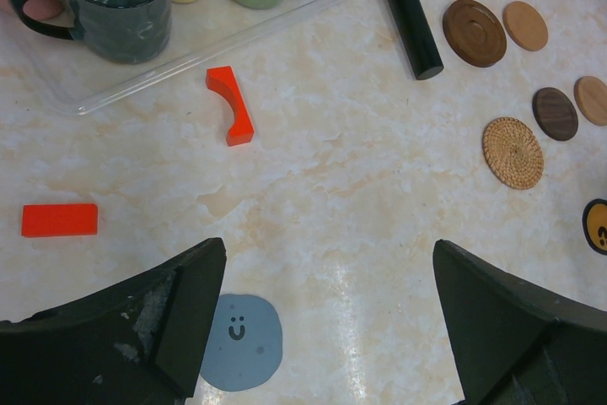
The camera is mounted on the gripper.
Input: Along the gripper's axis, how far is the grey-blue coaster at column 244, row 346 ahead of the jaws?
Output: 32 mm or so.
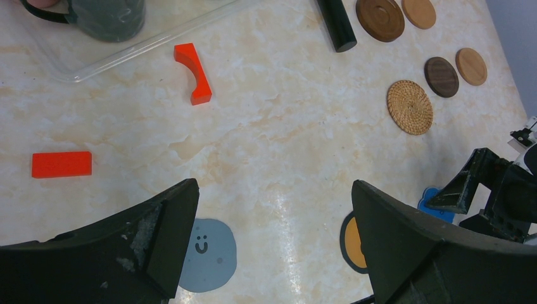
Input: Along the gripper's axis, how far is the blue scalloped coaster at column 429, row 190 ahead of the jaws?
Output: 177 mm or so.
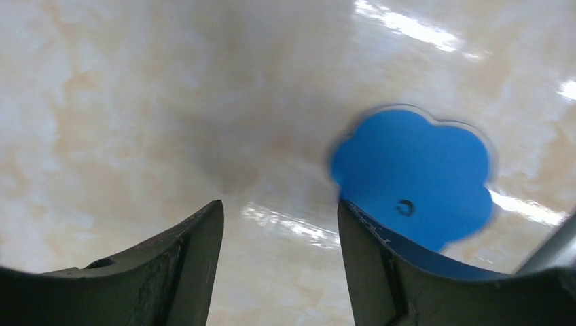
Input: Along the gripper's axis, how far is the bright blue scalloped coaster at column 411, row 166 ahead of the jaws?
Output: 9 mm or so.
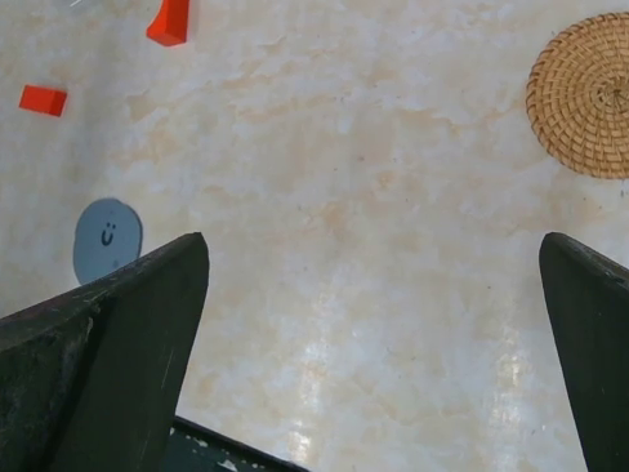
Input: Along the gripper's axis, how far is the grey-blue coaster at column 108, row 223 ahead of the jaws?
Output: 203 mm or so.
